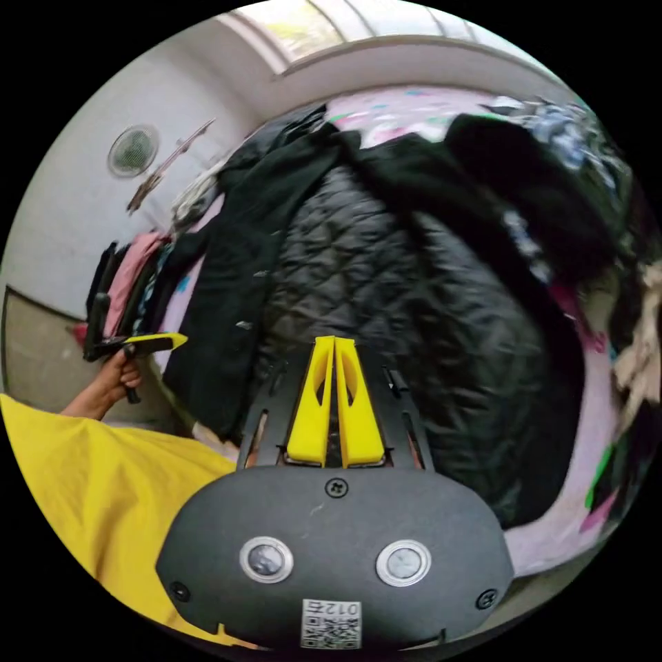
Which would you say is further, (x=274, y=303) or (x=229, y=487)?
(x=274, y=303)

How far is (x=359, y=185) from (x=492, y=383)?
384mm

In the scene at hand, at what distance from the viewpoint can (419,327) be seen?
8.77 inches

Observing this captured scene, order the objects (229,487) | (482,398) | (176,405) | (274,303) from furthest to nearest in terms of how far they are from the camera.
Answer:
(176,405)
(274,303)
(482,398)
(229,487)

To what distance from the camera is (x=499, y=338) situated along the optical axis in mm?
166

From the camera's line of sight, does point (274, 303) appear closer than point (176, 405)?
Yes

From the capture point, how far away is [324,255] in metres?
0.290

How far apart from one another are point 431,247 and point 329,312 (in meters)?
0.166

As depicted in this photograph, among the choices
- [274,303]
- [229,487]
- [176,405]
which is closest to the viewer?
[229,487]

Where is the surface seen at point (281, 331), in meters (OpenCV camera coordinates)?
(-0.081, -0.010, 0.298)

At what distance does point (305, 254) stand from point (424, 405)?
285 mm

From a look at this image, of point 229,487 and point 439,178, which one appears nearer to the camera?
point 229,487

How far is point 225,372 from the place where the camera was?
0.336 metres

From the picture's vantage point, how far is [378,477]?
4.5 centimetres

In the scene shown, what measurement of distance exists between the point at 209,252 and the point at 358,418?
56.0 cm

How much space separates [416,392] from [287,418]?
19.1cm

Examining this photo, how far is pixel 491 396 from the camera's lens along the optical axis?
0.532ft

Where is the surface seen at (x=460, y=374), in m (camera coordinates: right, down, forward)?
(0.140, 0.040, 0.184)

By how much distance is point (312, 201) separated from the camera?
32.8 cm

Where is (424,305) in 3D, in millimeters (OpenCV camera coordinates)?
(113, -39, 222)

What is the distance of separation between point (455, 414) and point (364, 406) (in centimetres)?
17.1

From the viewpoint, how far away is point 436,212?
0.212 meters

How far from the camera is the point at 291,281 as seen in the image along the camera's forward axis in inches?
11.96
